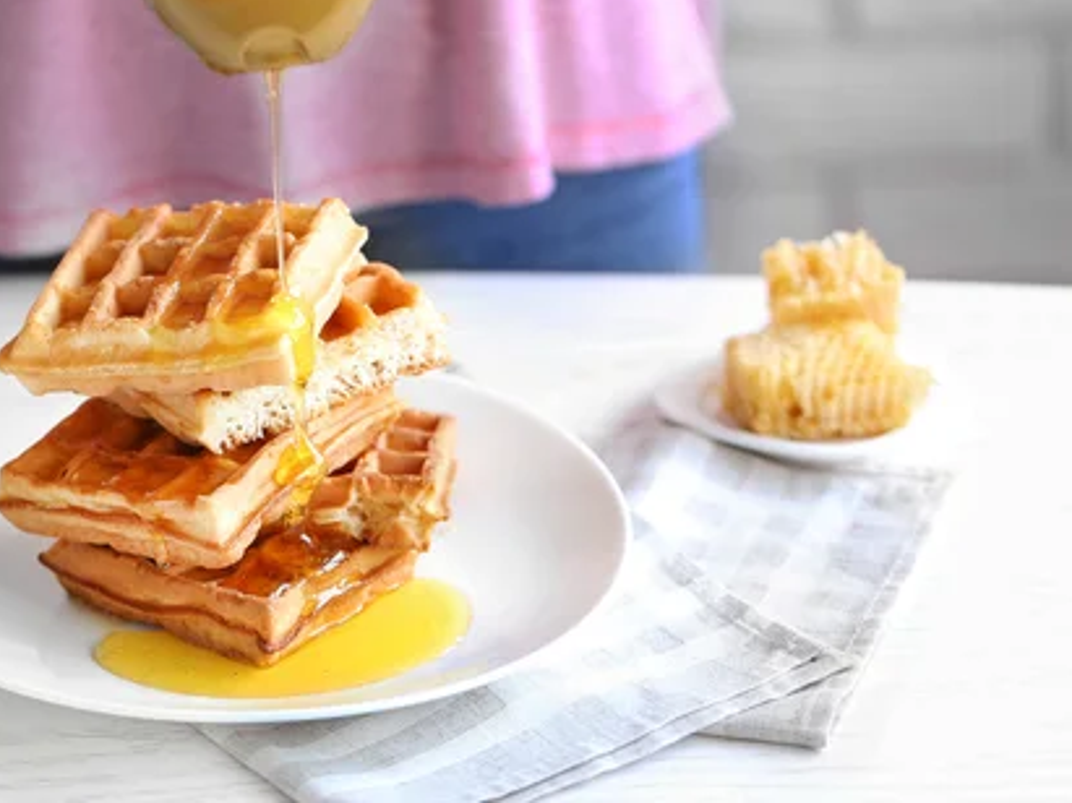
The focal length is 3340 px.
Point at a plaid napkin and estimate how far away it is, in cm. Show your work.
Location: (661, 647)
Edge pixels: (301, 799), (948, 481)
Apparent span = √((948 - 301)² + (799 - 481)²) = 721 px
Physical span ≈ 23.0 cm
Depth = focal length × physical span / apparent span = 3340 × 23.0 / 721 = 106.5 cm
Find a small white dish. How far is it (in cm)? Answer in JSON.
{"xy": [489, 554], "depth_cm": 111.4}
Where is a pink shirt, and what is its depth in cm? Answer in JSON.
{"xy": [384, 121], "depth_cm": 133.5}
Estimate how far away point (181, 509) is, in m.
1.052
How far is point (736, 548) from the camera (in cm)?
113.1
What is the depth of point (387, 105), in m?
1.334
